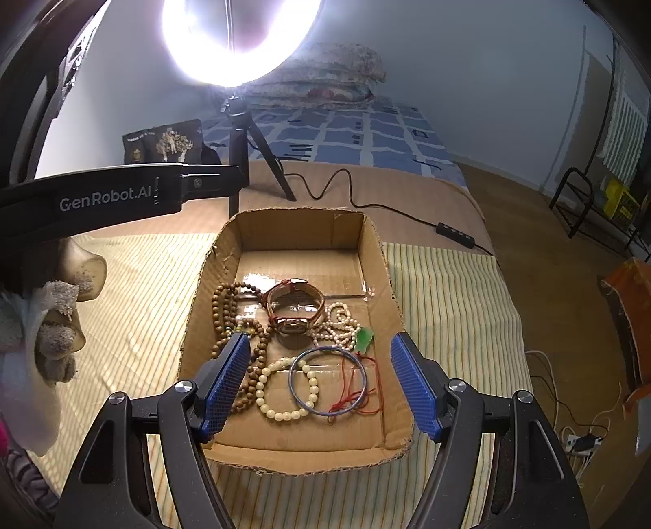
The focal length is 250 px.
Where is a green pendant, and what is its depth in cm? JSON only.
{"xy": [364, 340], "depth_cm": 23.9}
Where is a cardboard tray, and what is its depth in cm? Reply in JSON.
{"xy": [376, 260], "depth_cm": 25.3}
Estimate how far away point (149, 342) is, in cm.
23.2
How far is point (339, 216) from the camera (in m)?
0.29
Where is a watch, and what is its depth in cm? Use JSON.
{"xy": [295, 309], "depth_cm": 26.5}
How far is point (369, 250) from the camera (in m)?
0.28
